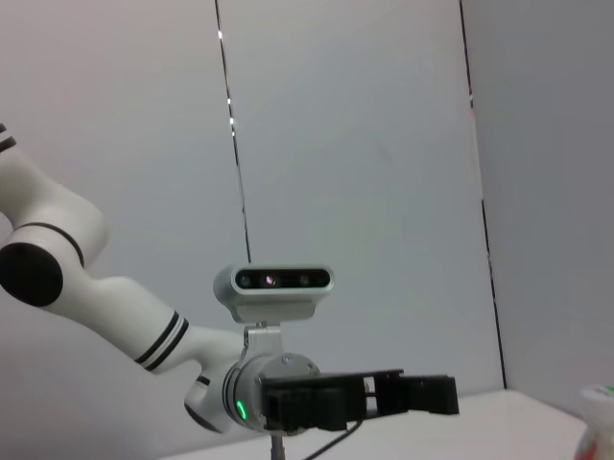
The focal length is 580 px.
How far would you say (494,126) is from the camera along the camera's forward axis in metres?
0.950

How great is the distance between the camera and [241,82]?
905 millimetres

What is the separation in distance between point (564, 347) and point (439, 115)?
16.35 inches

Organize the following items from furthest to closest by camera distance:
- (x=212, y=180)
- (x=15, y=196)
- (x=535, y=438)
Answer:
(x=212, y=180), (x=535, y=438), (x=15, y=196)

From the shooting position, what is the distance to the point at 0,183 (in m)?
0.523

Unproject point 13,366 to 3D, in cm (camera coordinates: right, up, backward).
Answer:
(-41.8, -19.0, -81.9)

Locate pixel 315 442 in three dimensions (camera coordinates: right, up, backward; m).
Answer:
(0.002, -0.308, -0.851)

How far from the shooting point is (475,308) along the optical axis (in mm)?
989

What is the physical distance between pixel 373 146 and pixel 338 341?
1.061 ft

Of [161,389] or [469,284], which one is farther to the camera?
[469,284]

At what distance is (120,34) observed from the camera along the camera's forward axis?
86.2cm

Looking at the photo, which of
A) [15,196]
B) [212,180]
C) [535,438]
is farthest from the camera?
[212,180]

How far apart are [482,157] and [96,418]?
733mm

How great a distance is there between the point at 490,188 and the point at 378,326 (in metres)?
0.299

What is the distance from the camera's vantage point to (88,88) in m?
0.852

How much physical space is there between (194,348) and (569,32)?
62.3 cm

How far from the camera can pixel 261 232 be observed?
2.980 ft

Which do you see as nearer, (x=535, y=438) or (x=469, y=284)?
(x=535, y=438)

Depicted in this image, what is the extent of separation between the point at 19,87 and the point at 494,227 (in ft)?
2.500

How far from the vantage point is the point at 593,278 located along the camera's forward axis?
77.4cm

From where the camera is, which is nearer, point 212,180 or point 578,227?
point 578,227

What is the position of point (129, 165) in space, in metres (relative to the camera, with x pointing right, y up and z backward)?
(-0.272, 0.097, -0.865)

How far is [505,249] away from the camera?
960mm
